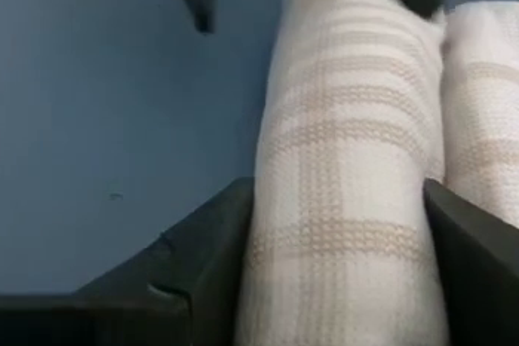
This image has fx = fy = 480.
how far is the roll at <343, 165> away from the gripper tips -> Roughly 21 mm.
